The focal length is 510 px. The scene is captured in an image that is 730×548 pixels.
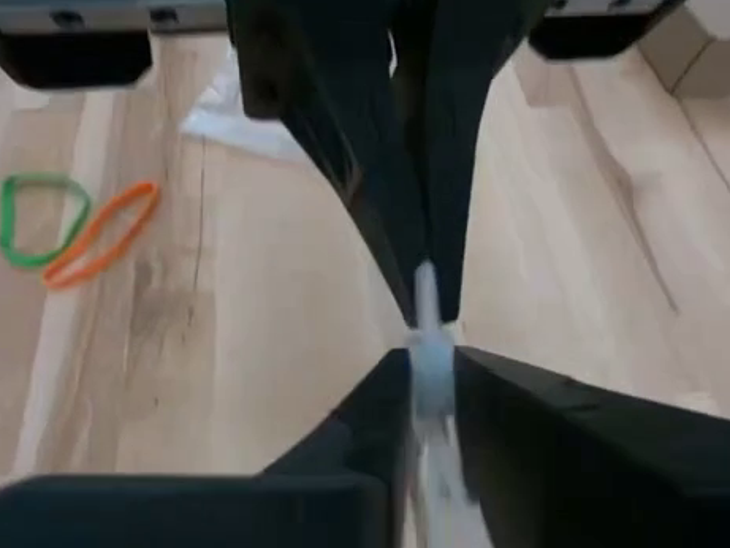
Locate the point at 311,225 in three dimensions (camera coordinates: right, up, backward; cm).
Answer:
(-3.2, 2.9, -31.2)

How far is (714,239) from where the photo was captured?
0.33 metres

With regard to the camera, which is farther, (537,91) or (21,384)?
(537,91)

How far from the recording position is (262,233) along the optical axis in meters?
0.31

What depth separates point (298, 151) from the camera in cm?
33.9

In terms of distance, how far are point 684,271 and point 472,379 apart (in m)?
0.29

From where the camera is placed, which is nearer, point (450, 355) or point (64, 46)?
point (450, 355)

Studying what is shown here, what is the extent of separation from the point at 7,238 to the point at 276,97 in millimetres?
236

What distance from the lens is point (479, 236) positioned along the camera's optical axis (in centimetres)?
31.8

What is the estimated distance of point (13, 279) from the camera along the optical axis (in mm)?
279

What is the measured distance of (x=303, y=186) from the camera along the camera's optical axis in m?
0.33

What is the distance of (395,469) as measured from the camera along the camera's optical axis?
0.07 m

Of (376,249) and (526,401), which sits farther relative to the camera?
(376,249)

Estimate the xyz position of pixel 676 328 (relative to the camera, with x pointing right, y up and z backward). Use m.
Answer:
(0.185, -0.032, -0.297)

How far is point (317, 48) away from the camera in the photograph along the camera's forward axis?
0.10 m

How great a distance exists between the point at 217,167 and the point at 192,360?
0.13 meters

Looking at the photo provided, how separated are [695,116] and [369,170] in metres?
0.39

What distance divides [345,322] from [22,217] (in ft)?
0.64

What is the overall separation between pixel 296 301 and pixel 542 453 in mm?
230

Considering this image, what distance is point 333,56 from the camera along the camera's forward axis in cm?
10.6

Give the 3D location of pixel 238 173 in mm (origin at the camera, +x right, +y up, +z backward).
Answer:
(-80, 63, -327)

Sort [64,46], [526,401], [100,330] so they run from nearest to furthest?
[526,401] < [64,46] < [100,330]

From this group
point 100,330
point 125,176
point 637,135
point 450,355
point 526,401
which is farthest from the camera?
point 637,135
